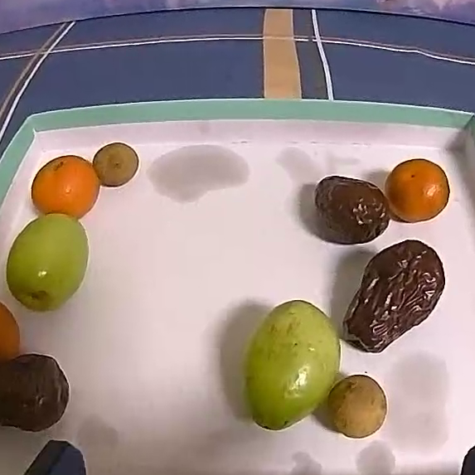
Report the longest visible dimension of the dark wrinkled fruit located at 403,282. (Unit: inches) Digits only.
2.2
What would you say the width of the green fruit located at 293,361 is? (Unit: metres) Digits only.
0.036
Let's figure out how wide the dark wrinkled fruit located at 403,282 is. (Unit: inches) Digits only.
1.3
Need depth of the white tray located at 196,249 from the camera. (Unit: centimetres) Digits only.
26.5
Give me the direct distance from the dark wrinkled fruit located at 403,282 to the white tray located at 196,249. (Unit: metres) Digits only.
0.109
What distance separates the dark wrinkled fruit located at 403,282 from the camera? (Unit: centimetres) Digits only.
22.1
